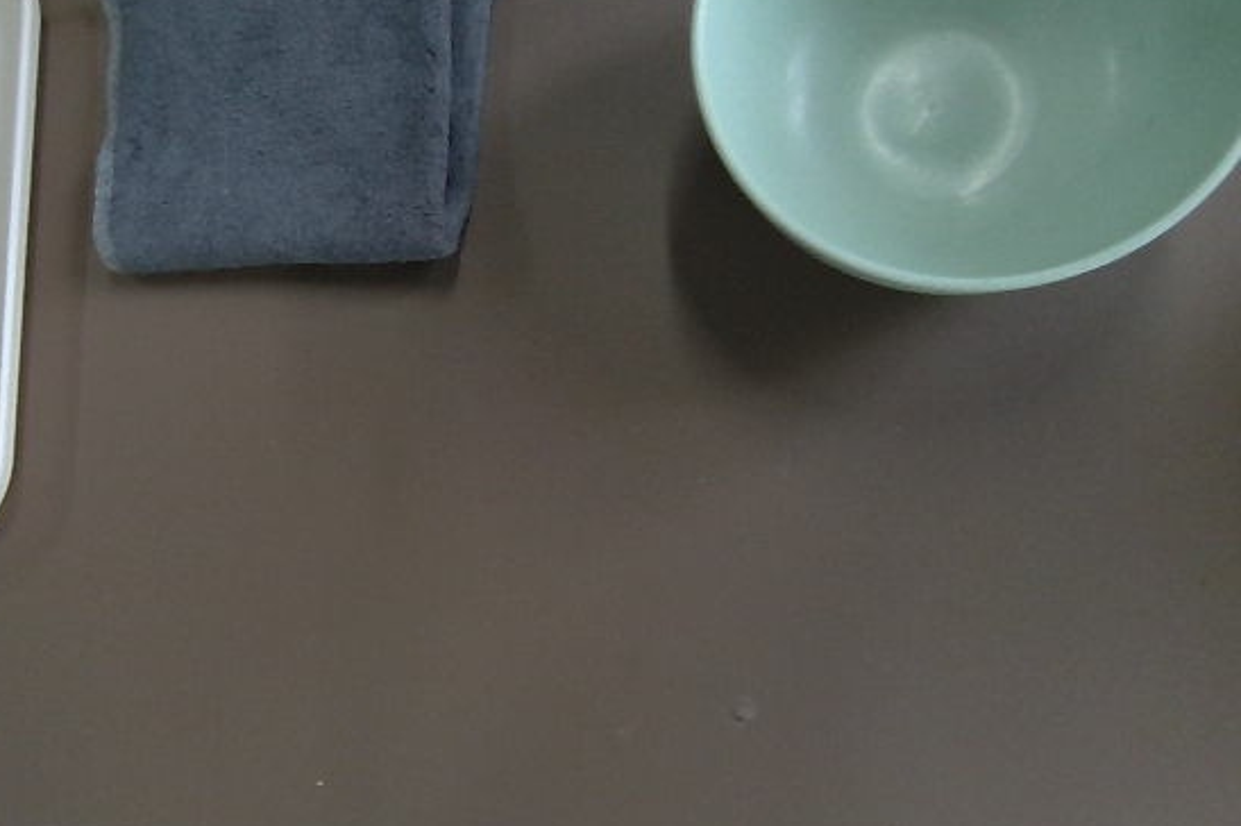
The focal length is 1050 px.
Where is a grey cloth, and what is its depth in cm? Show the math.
Pixel: (296, 66)
Opposite edges: (110, 88), (484, 72)
Span in the image = sqrt((484 - 110)^2 + (88 - 72)^2) = 374 px
Physical span ≈ 12.9 cm
Distance from the camera = focal length * physical span / span in the image = 1050 * 12.9 / 374 = 36.2 cm
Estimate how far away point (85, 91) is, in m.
0.37
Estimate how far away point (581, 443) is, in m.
0.32
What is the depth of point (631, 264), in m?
0.32
